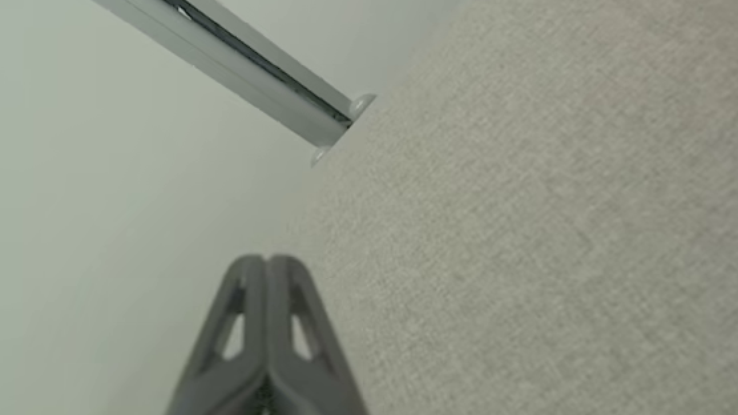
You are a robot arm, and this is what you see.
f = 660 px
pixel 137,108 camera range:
0.67 meters
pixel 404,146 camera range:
0.34 meters
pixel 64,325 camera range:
0.79 meters
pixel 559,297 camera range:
0.21 meters
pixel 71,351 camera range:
0.82 meters
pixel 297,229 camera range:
0.39 meters
